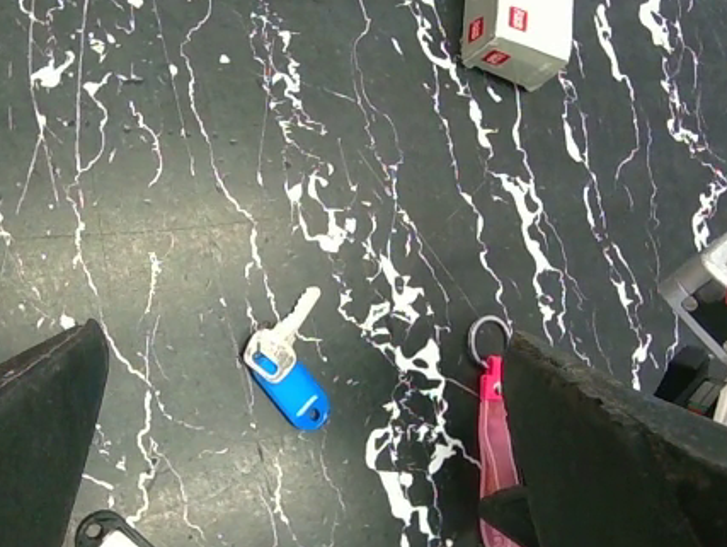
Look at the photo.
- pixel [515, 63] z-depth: 15 inches
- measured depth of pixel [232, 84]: 13 inches
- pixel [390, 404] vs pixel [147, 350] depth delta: 2 inches
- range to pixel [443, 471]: 14 inches
